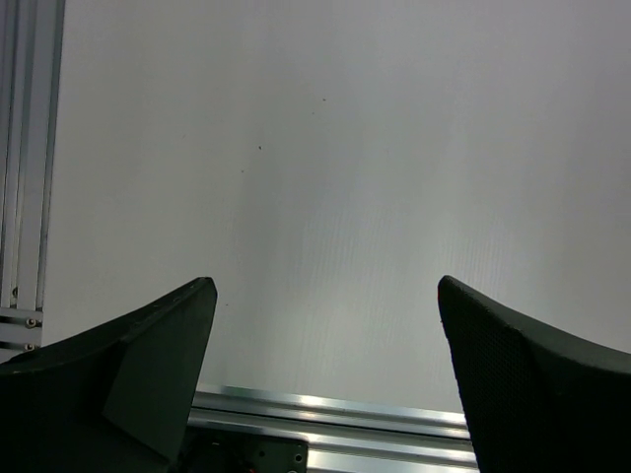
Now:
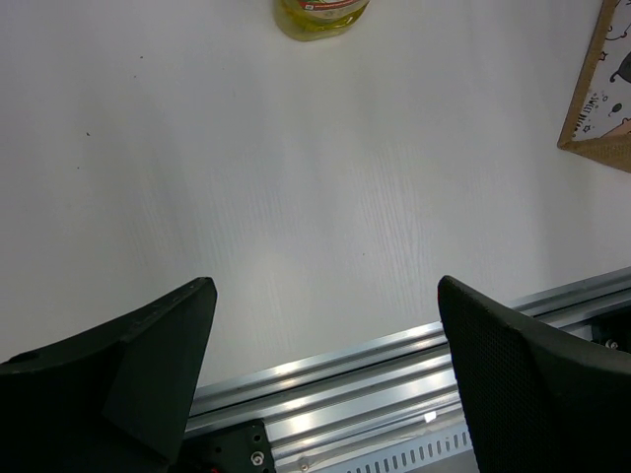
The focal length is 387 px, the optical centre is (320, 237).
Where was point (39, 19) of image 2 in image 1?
[259, 53]
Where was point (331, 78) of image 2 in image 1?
[476, 160]
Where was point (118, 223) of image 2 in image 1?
[255, 225]
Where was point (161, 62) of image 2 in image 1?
[337, 107]
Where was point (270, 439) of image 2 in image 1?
[309, 464]
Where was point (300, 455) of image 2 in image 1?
out of view
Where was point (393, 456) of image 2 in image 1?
out of view
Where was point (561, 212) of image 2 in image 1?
out of view
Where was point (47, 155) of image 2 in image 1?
[224, 154]
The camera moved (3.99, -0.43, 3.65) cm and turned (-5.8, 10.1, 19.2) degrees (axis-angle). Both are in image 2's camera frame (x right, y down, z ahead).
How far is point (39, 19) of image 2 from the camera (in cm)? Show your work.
In image 1: (259, 53)
Lens distortion: small
With the camera's turn undone = (259, 53) rotated by (5.8, -10.1, -19.2) degrees = (110, 37)
Parallax in x = 110 - 39 = 71 px
Pixels from centre = 110 - 320 = -210 px
Depth = (focal length * move right - pixels from centre * move ahead) / parallax = (387 * 3.99 - (-210) * 3.65) / 71 = (1544.13 - (-766.5)) / 71 = 2310.63 / 71 = 32.5 cm
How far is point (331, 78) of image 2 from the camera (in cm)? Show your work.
In image 1: (476, 160)
Lens distortion: small
With the camera's turn undone = (476, 160) rotated by (5.8, -10.1, -19.2) degrees = (367, 88)
Parallax in x = 367 - 331 = 36 px
Pixels from centre = 367 - 320 = 47 px
Depth = (focal length * move right - pixels from centre * move ahead) / parallax = (387 * 3.99 - 47 * 3.65) / 36 = (1544.13 - 171.55) / 36 = 1372.58 / 36 = 38.1 cm
